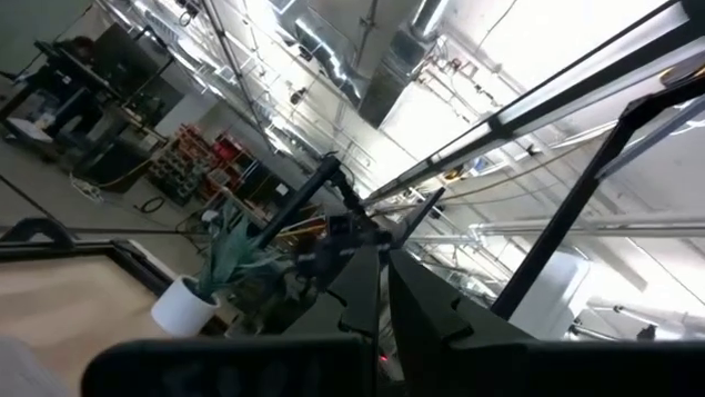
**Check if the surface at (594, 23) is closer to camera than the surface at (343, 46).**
Yes

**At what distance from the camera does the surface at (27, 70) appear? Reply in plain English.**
From the viewpoint of this photo, the surface at (27, 70) is 3.7 metres away.

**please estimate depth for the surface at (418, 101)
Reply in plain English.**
The distance between the lens and the surface at (418, 101) is 3.6 metres.

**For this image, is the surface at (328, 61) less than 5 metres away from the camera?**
Yes

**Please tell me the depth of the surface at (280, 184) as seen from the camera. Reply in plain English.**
Along the camera's viewing axis, the surface at (280, 184) is 5.0 metres out.

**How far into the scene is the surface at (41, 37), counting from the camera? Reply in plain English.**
Measured from the camera, the surface at (41, 37) is 3.8 metres away.

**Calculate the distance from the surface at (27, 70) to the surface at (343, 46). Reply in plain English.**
Straight-line distance, the surface at (27, 70) to the surface at (343, 46): 3.3 metres.

